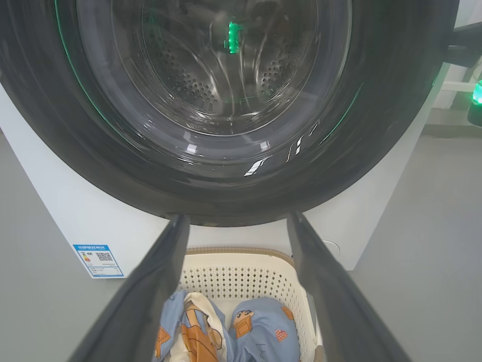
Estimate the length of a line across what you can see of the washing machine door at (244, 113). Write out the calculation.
Real span ~ 45.8 cm
Opposite edges: (21, 113), (416, 113)
Span in pixels = 416 - 21 = 395 px
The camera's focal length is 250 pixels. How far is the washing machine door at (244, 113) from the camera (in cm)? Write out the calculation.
Depth = focal length * real span / span in pixels = 250 * 45.8 / 395 = 29.0 cm
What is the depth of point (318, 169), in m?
0.340
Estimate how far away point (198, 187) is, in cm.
36.0
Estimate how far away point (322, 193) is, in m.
0.357
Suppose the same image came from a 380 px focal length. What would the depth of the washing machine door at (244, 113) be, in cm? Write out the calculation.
Depth = focal length * real span / span in pixels = 380 * 45.8 / 395 = 44.1 cm
